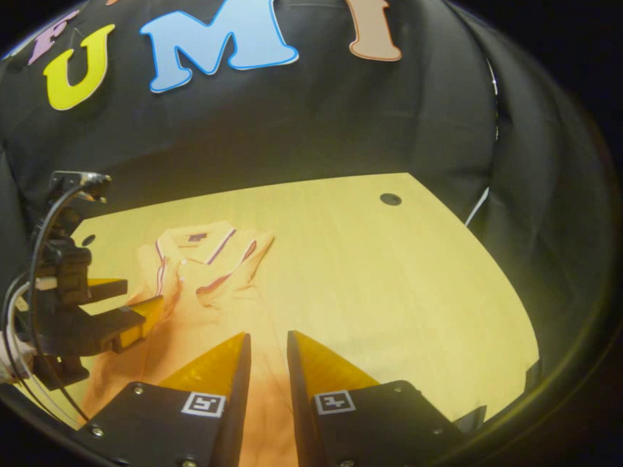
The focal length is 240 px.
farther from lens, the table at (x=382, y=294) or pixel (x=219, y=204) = pixel (x=219, y=204)
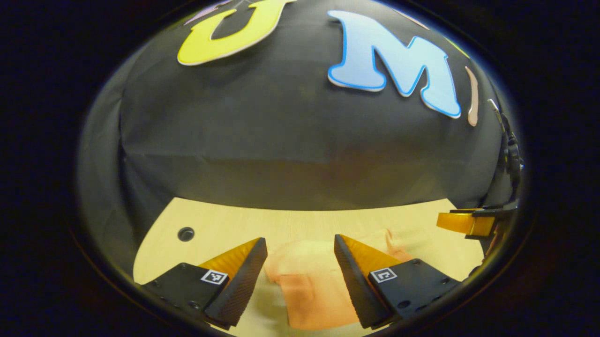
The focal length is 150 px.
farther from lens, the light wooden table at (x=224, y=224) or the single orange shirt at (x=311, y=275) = the light wooden table
